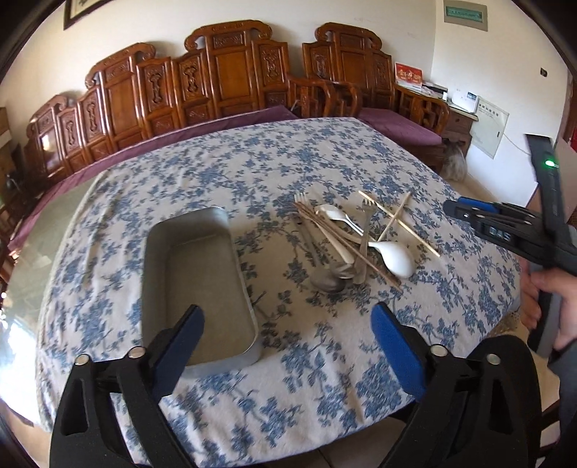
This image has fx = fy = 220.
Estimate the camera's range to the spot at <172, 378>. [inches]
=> 2.8 inches or so.
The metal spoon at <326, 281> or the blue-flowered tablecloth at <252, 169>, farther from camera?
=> The blue-flowered tablecloth, by depth.
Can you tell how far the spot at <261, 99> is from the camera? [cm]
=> I'd estimate 113.1 centimeters.
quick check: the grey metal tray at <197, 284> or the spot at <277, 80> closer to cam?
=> The grey metal tray at <197, 284> is the nearer one.
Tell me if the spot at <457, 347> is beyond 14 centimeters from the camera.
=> Yes
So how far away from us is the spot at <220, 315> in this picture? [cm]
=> Approximately 25.0 centimeters.
